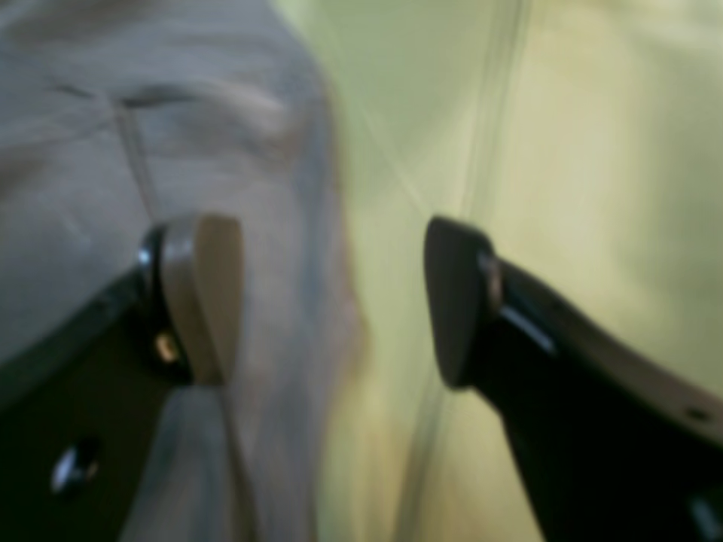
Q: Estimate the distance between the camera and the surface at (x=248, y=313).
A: 201mm
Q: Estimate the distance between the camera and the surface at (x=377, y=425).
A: 202mm
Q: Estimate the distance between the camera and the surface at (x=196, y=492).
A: 183mm
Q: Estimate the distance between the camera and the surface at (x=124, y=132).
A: 205mm
